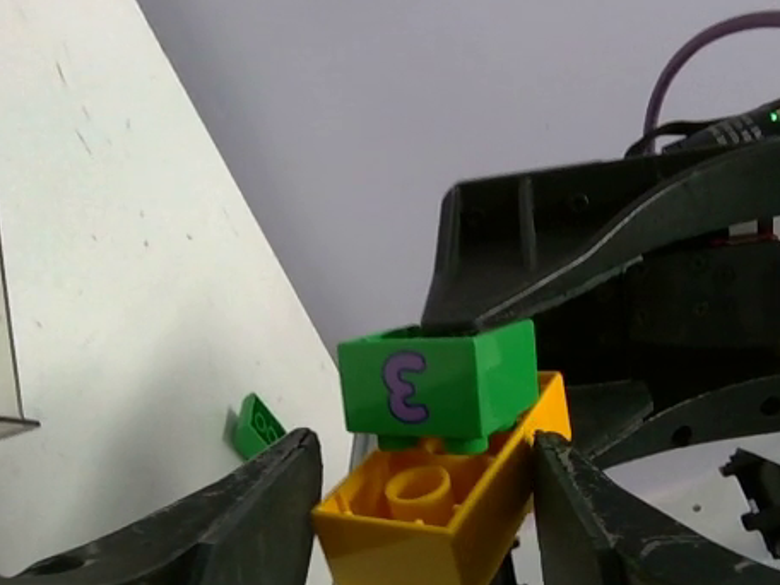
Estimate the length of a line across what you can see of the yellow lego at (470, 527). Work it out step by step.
True size: about 3.0 cm
Opposite edges: (429, 439), (494, 577)
Apparent size = sqrt((494 - 429)^2 + (577 - 439)^2) = 153 px
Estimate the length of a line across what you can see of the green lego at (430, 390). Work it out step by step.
True size: about 4.3 cm
Opposite edges: (342, 395), (537, 384)
Apparent size = sqrt((537 - 342)^2 + (395 - 384)^2) = 195 px
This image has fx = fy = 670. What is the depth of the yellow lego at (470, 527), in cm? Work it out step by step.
Depth = focal length * true size / apparent size = 670 * 3.0 / 153 = 13.1 cm
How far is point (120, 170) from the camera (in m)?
0.436
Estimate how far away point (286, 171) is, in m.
0.665
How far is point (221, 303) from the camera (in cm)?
51.7
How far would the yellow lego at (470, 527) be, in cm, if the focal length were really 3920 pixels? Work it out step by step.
Depth = focal length * true size / apparent size = 3920 * 3.0 / 153 = 76.9 cm
